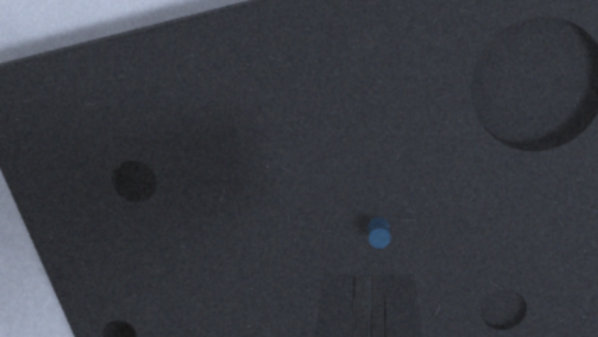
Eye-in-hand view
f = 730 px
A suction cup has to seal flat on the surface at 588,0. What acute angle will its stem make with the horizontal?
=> About 90°.
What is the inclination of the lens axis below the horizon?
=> About 71°.
